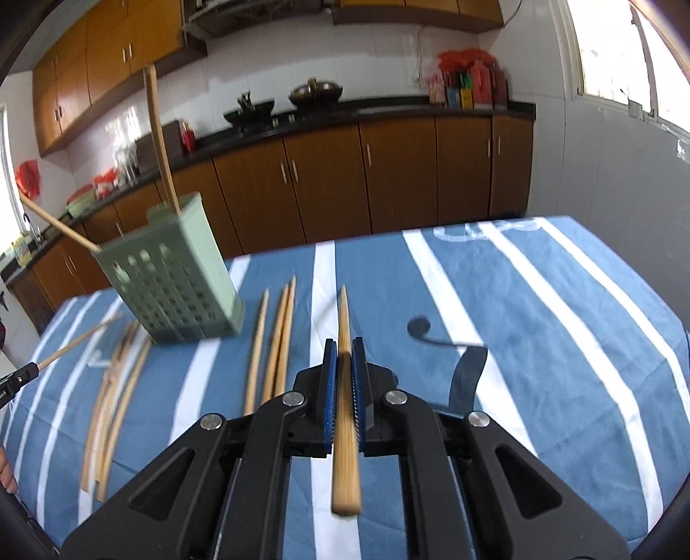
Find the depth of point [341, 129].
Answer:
3.8 feet
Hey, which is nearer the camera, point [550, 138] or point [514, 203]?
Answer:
point [550, 138]
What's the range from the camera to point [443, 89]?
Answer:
4.7 feet
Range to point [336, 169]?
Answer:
4.2 feet
